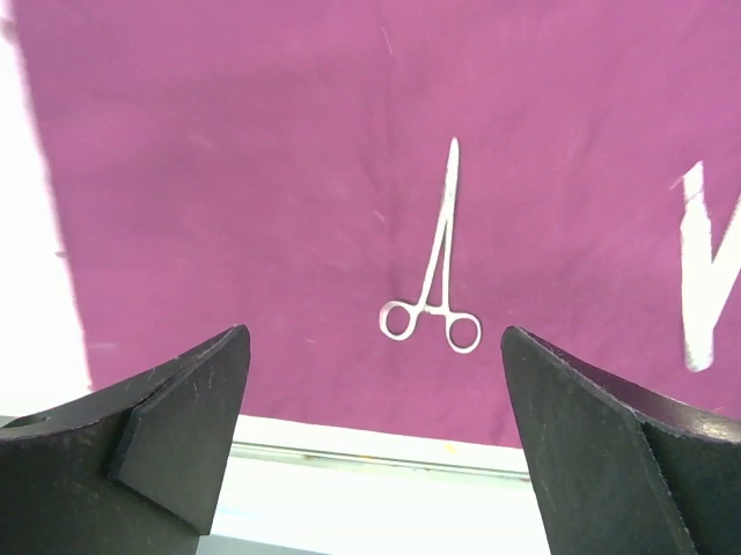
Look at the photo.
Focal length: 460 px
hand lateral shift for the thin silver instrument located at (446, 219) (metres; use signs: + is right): 0.046
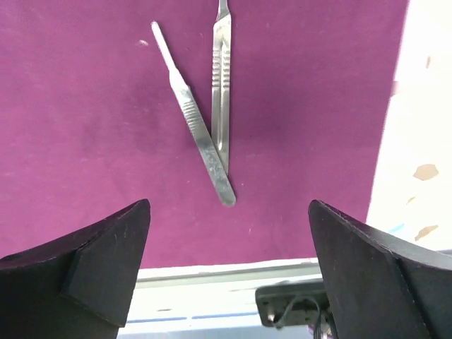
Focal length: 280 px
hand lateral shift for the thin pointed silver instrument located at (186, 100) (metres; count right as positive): -0.025
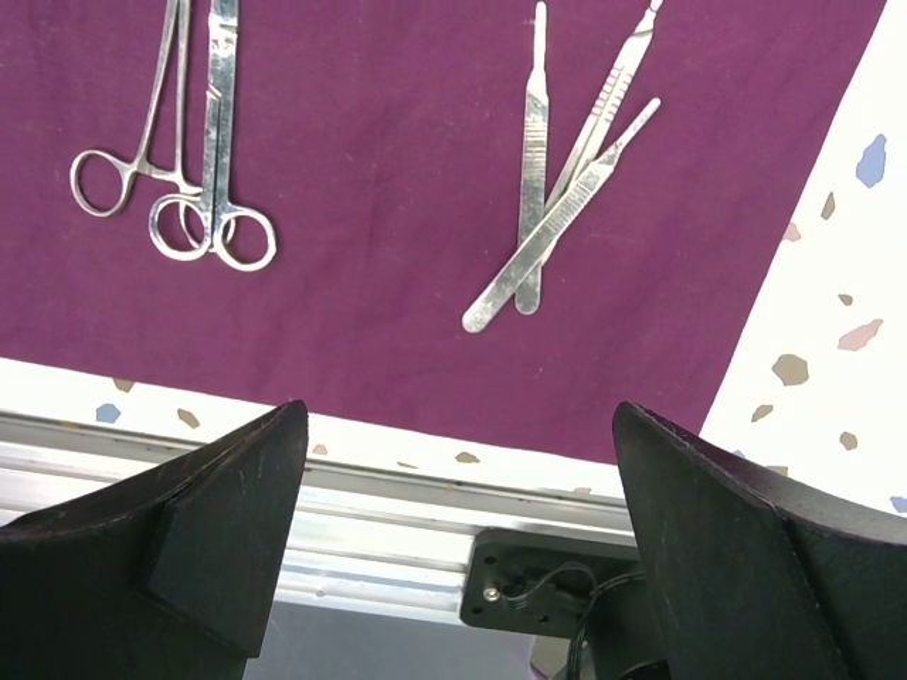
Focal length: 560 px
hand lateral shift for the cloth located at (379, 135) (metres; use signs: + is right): -0.034
